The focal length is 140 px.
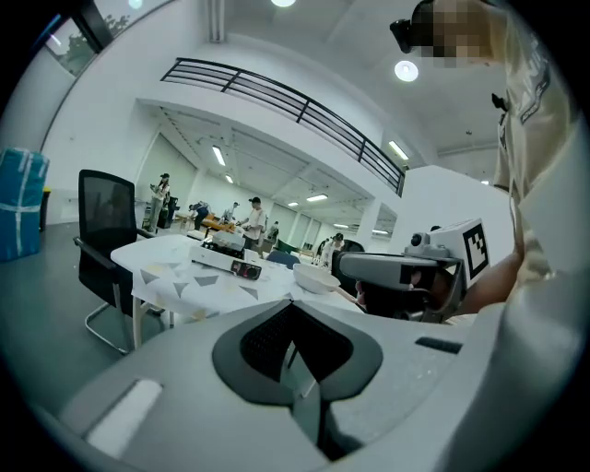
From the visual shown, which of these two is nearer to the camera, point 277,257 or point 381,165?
point 277,257

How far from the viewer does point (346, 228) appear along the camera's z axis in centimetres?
531.7

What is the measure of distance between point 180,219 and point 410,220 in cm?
710.8

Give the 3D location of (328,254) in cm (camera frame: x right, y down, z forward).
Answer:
(76.5, 47.4, 295.1)

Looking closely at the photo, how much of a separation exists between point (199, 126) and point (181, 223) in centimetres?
362.7

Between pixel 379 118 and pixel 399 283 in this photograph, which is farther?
pixel 379 118

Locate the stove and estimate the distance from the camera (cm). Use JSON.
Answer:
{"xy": [228, 263], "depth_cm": 58.0}

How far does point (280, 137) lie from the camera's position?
1938 mm

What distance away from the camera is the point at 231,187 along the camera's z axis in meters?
5.23

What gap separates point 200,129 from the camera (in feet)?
8.19

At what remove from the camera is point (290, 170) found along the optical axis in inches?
137.46

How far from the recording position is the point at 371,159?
276.0 centimetres

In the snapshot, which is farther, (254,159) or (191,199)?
(191,199)

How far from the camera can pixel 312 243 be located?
5591 mm

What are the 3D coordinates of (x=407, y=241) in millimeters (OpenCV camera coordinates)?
(2424, 169, 2467)

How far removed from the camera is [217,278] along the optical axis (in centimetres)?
50.1

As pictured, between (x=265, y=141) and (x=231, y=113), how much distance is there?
0.91 m

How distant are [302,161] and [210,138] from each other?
2458mm
